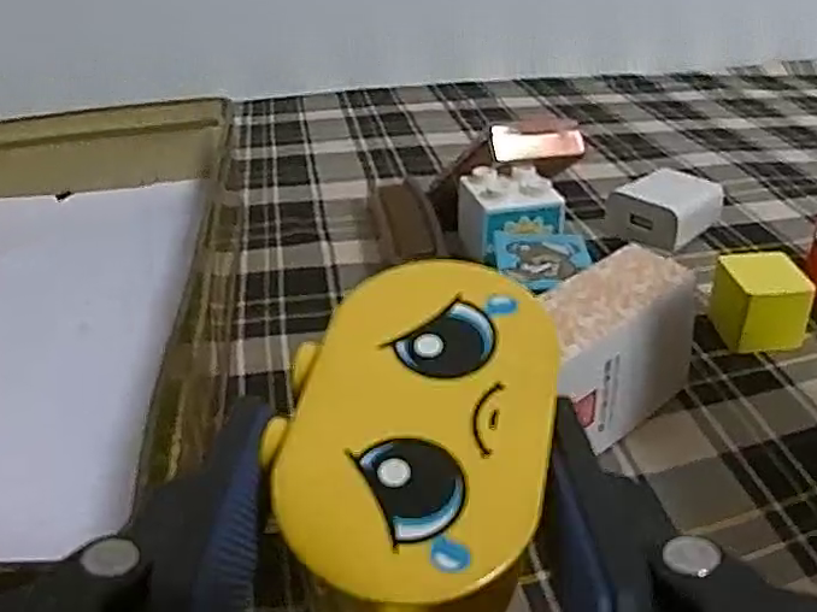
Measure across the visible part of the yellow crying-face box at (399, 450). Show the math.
Actual size: about 3.3 cm
Edge pixels: (293, 413), (541, 500)
Apparent size = sqrt((541 - 293)^2 + (500 - 413)^2) = 263 px
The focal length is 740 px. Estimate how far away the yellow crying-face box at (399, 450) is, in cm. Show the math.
Depth = focal length * actual size / apparent size = 740 * 3.3 / 263 = 9.3 cm
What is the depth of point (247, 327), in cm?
25.2
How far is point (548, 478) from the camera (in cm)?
9.2
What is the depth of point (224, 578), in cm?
7.5
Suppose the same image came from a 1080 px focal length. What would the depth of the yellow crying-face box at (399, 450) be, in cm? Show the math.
Depth = focal length * actual size / apparent size = 1080 * 3.3 / 263 = 13.6 cm
